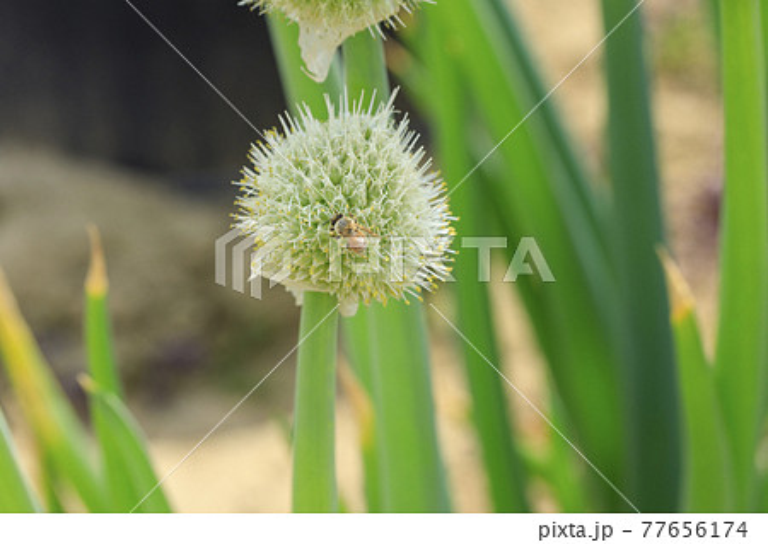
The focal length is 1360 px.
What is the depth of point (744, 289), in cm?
49.7
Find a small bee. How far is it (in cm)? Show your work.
Location: (350, 232)
Endpoints: (333, 217), (366, 248)
Span in pixels = sqrt((366 - 333)**2 + (248 - 217)**2) = 45 px
Actual span ~ 1.1 cm
Distance from the camera = focal length * actual span / span in pixels = 1360 * 1.1 / 45 = 33.2 cm
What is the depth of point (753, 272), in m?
0.494
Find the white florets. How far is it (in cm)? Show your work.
Location: (349, 191)
Endpoints: (250, 157), (449, 260)
Span in pixels = sqrt((449 - 250)**2 + (260 - 157)**2) = 224 px
Actual span ~ 5.8 cm
Distance from the camera = focal length * actual span / span in pixels = 1360 * 5.8 / 224 = 35.2 cm
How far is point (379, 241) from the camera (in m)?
0.348
